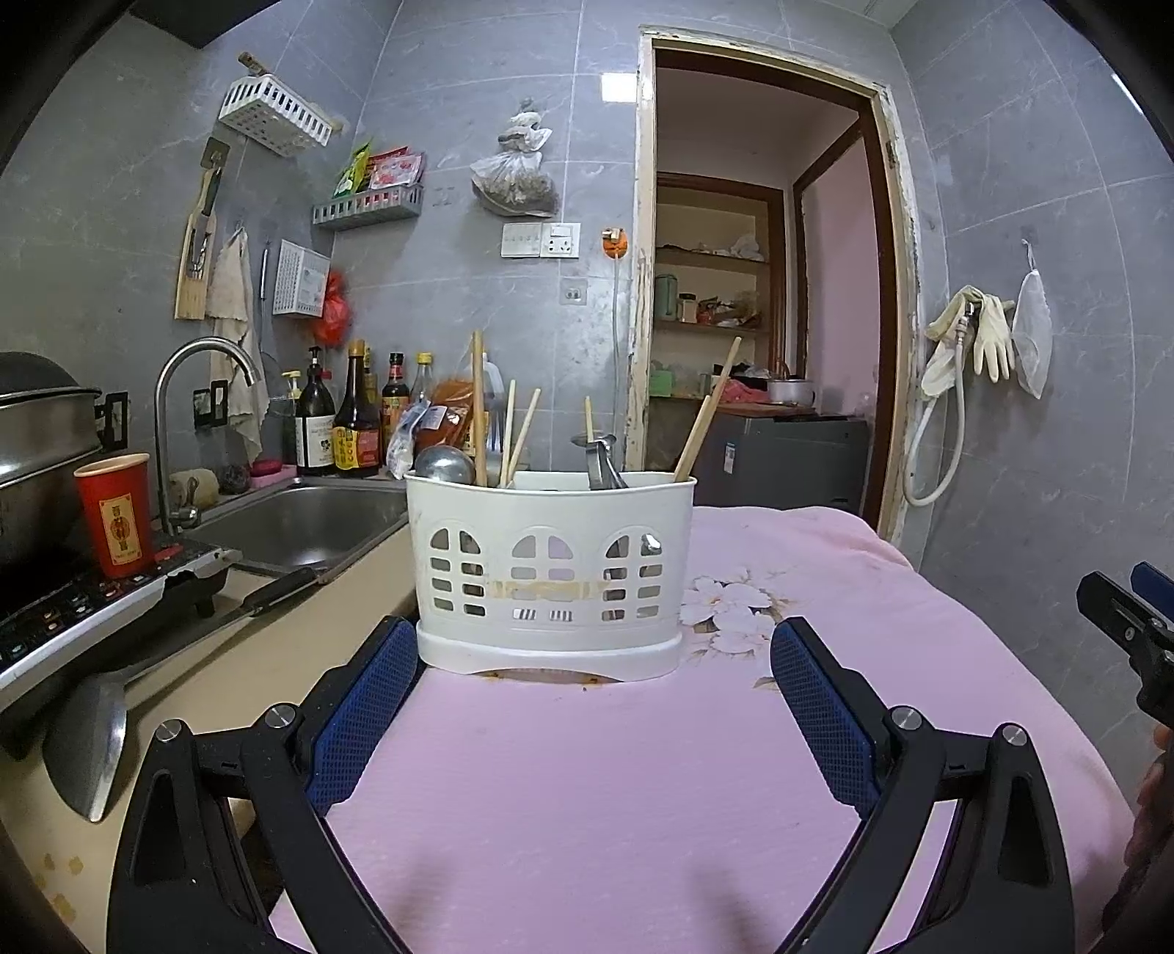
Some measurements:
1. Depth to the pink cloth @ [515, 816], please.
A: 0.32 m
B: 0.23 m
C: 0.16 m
C
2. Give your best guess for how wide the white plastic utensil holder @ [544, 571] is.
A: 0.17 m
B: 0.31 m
A
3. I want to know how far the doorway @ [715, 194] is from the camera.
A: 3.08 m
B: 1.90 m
B
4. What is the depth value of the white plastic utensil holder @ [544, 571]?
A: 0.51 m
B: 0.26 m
B
